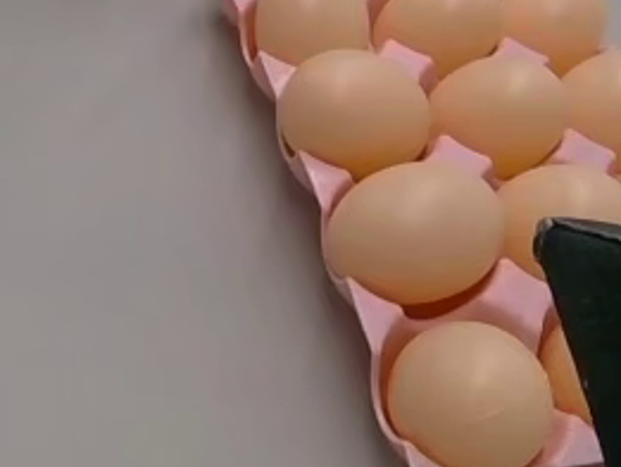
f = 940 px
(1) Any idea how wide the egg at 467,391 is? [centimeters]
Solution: roughly 4 cm
